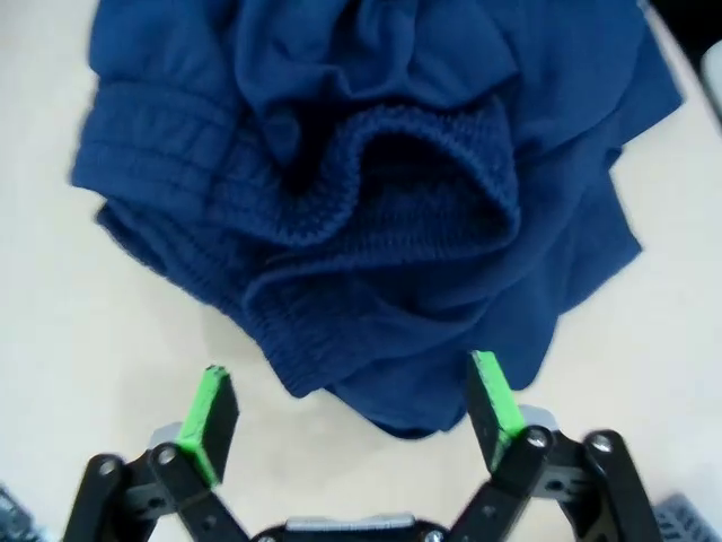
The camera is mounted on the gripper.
(1) How far is the crumpled dark navy ribbed-waist trousers at (372, 191) from where the picture was taken in inches? Round it.
Solution: around 5 in
(2) Assess if pixel (195, 424) is at a larger distance from the camera than pixel (696, 439). Return a boolean.
Solution: false
(3) Which of pixel (164, 94) and pixel (557, 247) is at the front, depth-wise?
Solution: pixel (164, 94)
(4) What depth would a depth sensor at the camera report for pixel (430, 173) in inches? Round it.
Solution: around 5 in
(5) Tell me the distance from the viewpoint to pixel (510, 410). I need it in inches. Round it.
Solution: around 4 in
